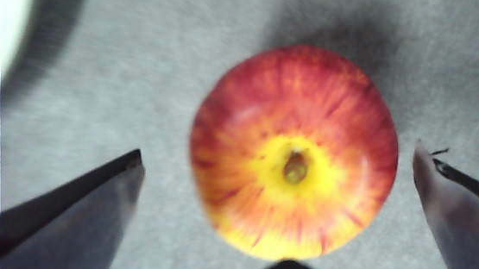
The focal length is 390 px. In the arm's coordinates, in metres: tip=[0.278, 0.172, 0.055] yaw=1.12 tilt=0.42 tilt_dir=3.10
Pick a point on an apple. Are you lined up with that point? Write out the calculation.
Apple: pixel (293, 151)
Going straight down, the gripper lands at: (282, 160)
Offset right in the image ≈ 0.006 m
Offset up in the image ≈ 0.005 m
Image right, in the arm's axes = (cos(yaw), sin(yaw)) = (cos(1.12), sin(1.12)) = (0.436, 0.900)
Image up, in the arm's axes = (-sin(yaw), cos(yaw)) = (-0.900, 0.436)
Move = offset right × image right + offset up × image up = 0.006 × (0.436, 0.900) + 0.005 × (-0.900, 0.436) = (-0.002, 0.008) m
Goal = tip + move = (0.278, 0.172) + (-0.002, 0.008) = (0.276, 0.180) m
Distance to move = √((-0.002)² + 0.008²) = 0.008 m
Lined up (within 0.02 m)? 0.008 < 0.02, so yes
